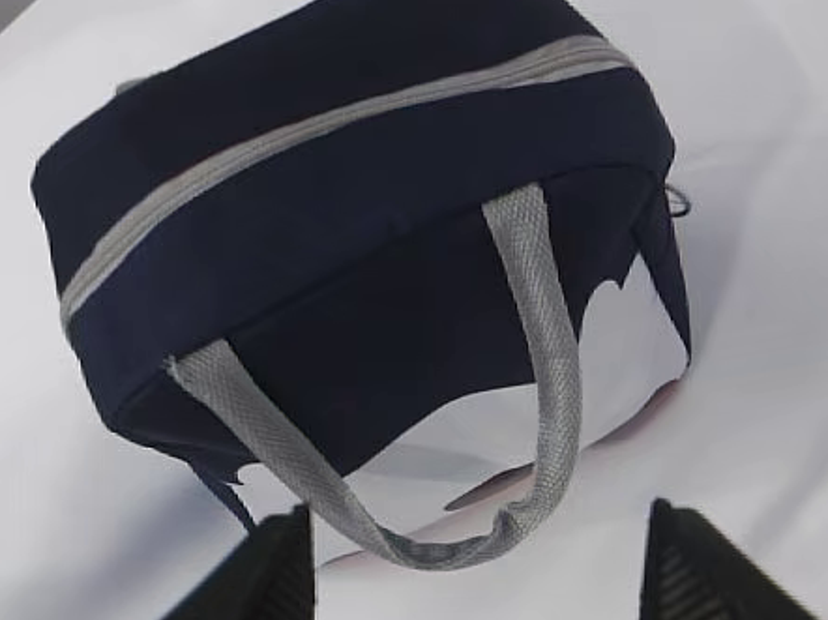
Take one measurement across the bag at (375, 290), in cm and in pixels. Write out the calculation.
Actual span ≈ 21.2 cm
Endpoints: (105, 421), (671, 149)
Span in pixels = sqrt((671 - 105)^2 + (421 - 149)^2) = 628 px
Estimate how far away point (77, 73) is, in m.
0.657
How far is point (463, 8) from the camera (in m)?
0.317
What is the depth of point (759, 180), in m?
0.506
